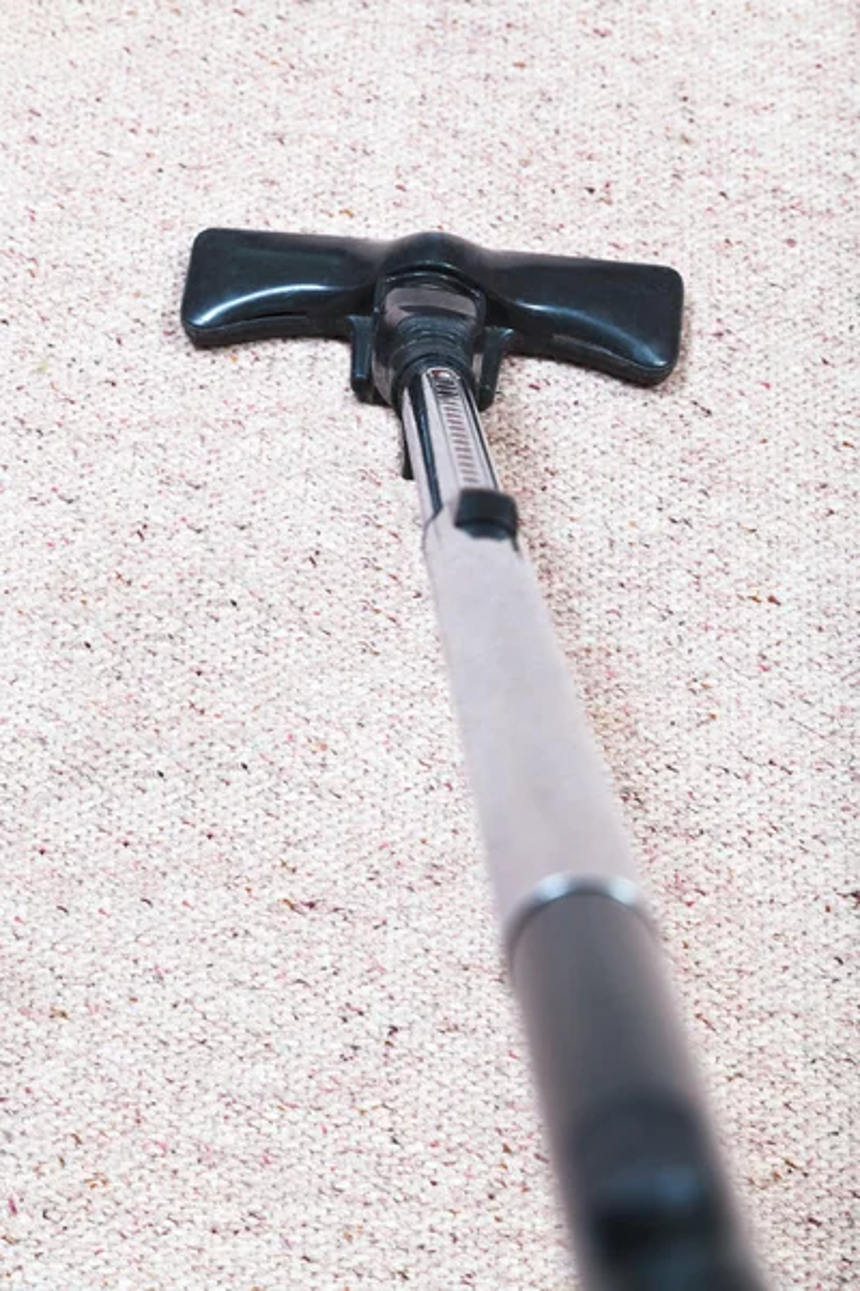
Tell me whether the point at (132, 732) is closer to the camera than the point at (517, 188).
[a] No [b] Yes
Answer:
b
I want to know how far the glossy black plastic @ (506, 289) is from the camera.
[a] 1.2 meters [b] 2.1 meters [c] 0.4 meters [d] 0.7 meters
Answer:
a
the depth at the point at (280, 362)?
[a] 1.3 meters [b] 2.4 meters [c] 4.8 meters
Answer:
a
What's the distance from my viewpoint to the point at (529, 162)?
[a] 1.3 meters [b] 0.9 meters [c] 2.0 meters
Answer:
a
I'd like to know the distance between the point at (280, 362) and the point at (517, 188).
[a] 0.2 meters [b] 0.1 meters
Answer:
a
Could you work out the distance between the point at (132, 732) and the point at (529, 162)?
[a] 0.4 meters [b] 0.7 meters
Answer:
a
